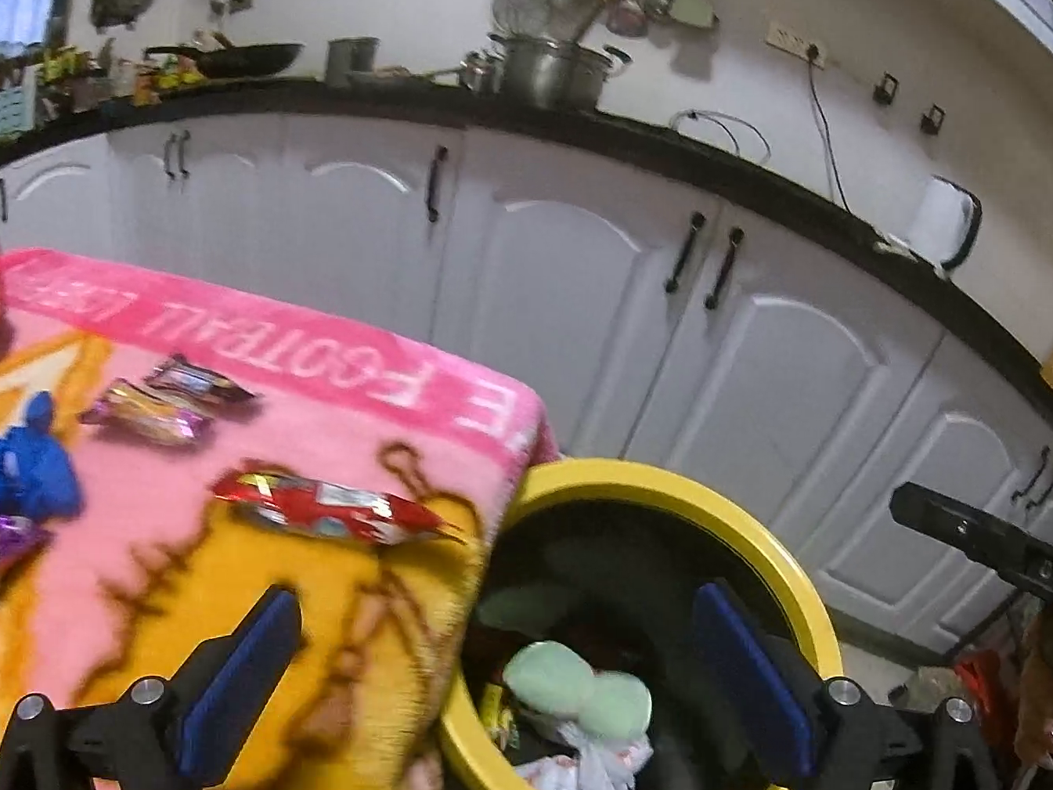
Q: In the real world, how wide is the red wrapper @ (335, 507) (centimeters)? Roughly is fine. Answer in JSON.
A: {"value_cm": 2}
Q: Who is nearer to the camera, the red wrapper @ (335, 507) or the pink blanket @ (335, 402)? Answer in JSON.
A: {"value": "red wrapper"}
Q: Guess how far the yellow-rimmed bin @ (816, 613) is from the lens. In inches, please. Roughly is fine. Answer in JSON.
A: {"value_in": 10}
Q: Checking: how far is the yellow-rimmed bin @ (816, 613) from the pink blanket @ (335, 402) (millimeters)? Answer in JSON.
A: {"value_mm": 341}
